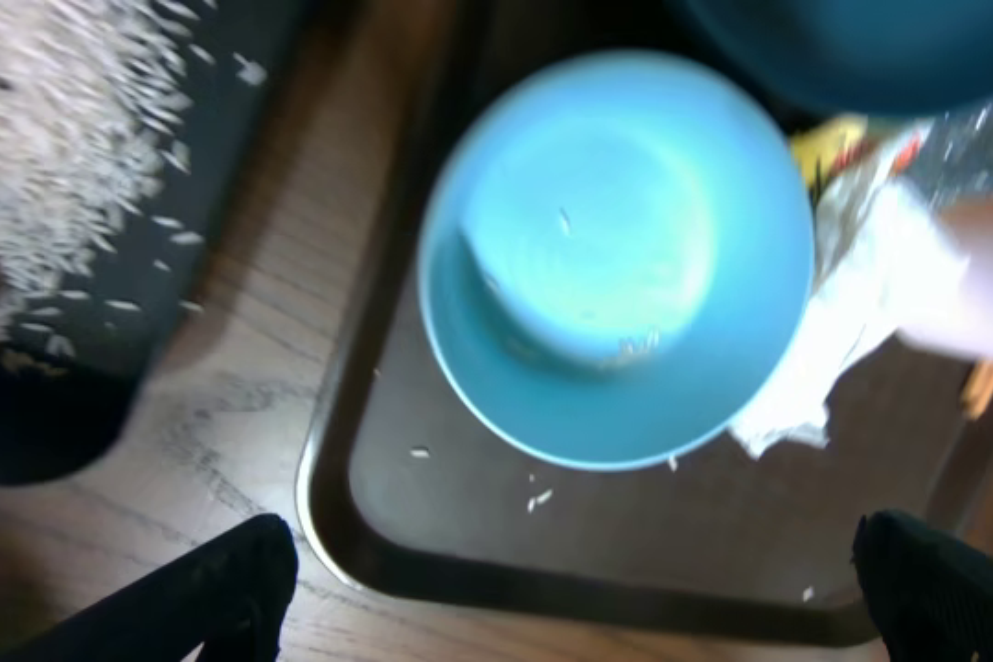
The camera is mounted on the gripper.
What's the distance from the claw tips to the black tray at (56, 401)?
Something like 17.8 centimetres.
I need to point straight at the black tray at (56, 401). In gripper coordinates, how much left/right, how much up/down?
It's 15.7 centimetres left and 2.5 centimetres down in the gripper's frame.
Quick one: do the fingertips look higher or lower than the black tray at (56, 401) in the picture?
In the picture, the fingertips appear lower than the black tray at (56, 401).
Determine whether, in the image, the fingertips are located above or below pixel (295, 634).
The fingertips appear above pixel (295, 634) in the image.
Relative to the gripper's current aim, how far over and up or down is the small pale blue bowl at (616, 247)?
Shift 1.4 centimetres right and 0.5 centimetres up.
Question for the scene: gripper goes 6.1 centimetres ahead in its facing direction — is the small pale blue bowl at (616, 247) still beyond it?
Yes.
